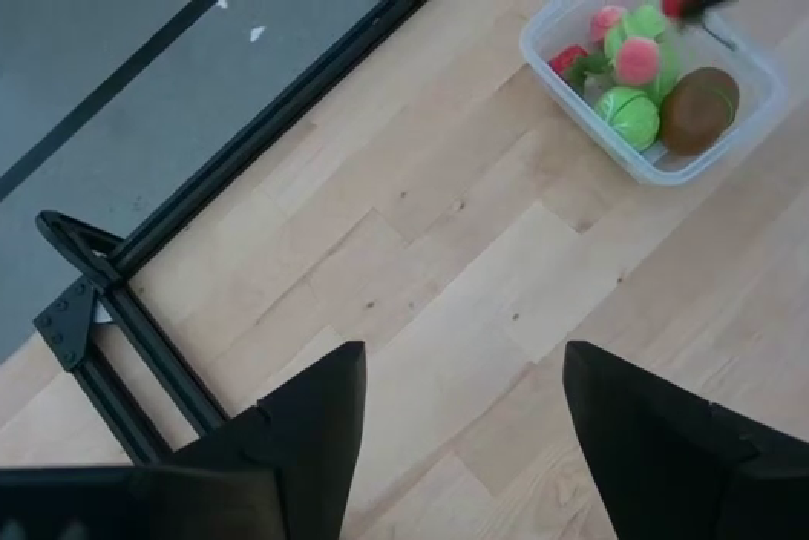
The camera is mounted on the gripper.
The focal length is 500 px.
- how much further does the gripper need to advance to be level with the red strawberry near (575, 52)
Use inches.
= 13.4
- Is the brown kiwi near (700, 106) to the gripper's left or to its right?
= right
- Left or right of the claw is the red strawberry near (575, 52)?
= right
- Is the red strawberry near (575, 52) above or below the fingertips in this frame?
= above
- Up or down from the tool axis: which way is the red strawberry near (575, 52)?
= up
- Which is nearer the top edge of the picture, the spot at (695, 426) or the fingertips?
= the fingertips
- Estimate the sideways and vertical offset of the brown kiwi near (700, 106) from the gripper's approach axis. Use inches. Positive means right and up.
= 7.4, 2.1
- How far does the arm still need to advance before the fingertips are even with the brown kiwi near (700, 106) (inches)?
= 10.9
